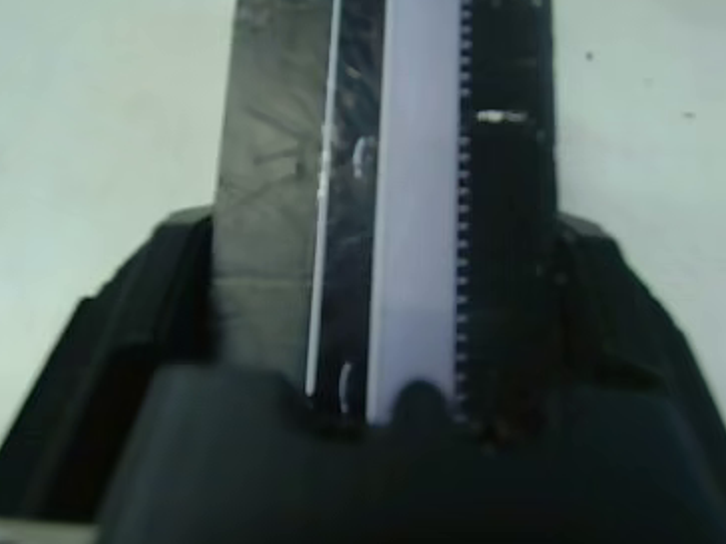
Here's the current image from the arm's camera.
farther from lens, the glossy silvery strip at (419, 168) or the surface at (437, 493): The glossy silvery strip at (419, 168)
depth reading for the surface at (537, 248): 9.2 centimetres
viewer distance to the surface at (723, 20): 17.8 centimetres
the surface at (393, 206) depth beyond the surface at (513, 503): 4.6 centimetres
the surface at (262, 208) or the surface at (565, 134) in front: The surface at (262, 208)
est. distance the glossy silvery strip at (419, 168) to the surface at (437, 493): 5.9 centimetres
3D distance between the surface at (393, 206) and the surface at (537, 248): 2.4 centimetres
